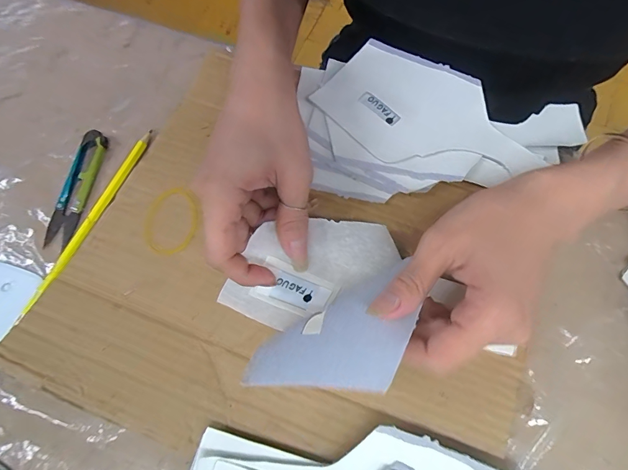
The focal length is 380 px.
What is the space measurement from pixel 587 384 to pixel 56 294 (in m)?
0.36

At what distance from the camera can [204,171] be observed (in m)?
0.22

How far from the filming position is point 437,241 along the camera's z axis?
0.665 feet

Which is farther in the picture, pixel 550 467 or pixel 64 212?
pixel 64 212

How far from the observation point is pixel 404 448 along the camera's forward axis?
21.5 cm

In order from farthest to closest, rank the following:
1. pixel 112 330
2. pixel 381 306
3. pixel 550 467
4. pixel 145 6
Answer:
1. pixel 145 6
2. pixel 112 330
3. pixel 550 467
4. pixel 381 306

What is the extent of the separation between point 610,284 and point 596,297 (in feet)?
0.05

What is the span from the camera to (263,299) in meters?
0.26

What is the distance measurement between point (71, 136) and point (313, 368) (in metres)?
0.28

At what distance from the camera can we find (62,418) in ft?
0.79

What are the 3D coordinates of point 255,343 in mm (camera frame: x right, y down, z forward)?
(-38, 72, 253)

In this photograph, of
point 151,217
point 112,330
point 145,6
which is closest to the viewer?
point 112,330

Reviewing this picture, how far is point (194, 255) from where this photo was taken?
27.7 centimetres

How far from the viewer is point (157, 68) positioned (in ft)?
1.12

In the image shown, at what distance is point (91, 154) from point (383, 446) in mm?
300

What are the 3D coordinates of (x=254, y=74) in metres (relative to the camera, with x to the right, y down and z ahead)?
(-0.035, -0.096, 0.228)

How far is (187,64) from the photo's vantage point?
0.34 m

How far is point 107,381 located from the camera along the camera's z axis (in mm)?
242

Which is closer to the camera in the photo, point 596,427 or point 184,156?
point 596,427

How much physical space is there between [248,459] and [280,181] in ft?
0.54

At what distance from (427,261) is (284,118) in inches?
4.59

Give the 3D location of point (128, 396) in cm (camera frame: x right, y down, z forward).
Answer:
(-11.4, 10.0, 24.0)

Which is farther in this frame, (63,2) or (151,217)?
(63,2)
